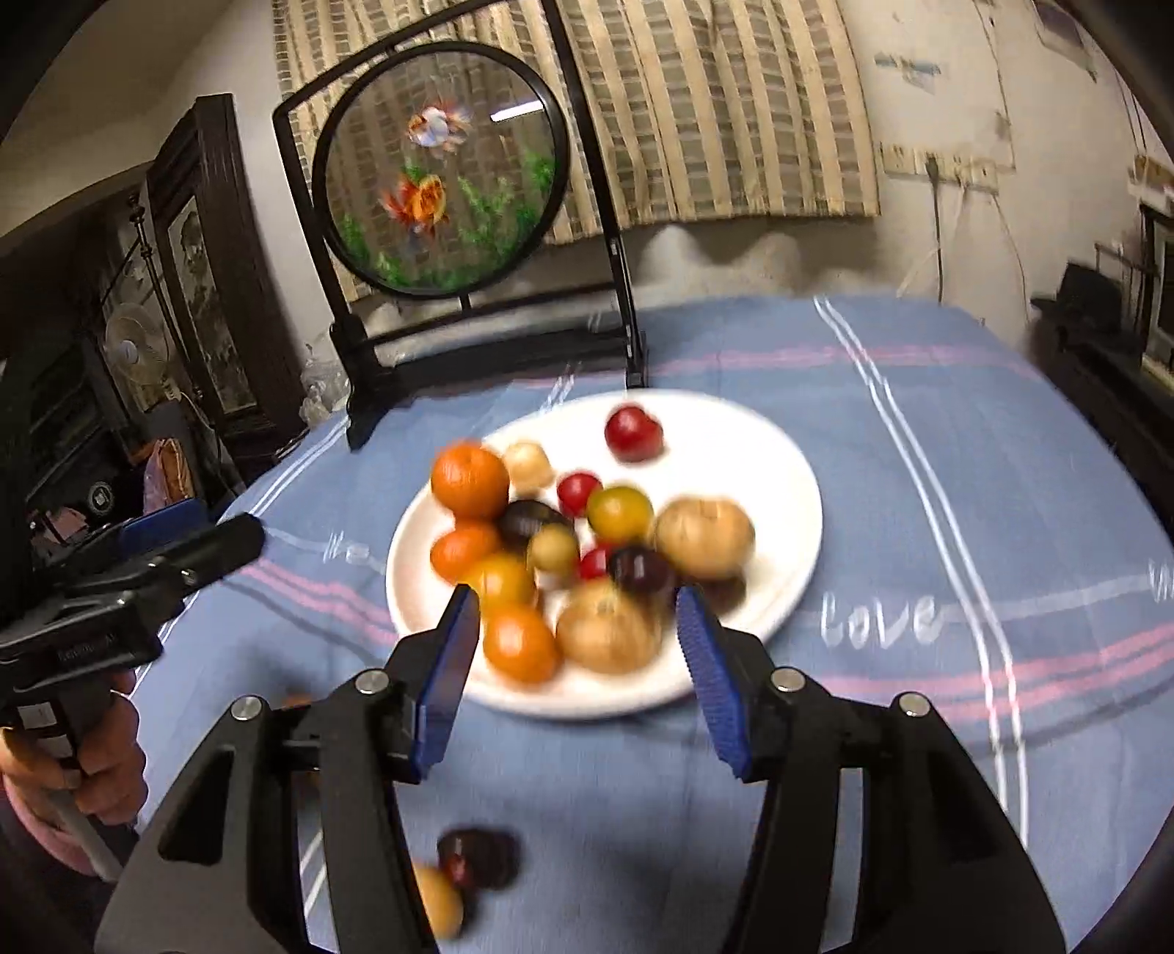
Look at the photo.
Does the dark red fruit at 633,435 measure narrower than 2 centimetres? Answer in JSON.
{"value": false}
Tell me the move, in the camera's own directions (left/right, up/down, forward/back), that brings the white plate at 719,448 to where the dark red fruit at 633,435 is. Measure in cm. Positive means right and down and forward. Answer in JSON.
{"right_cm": -5.8, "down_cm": -0.9, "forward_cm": 1.1}
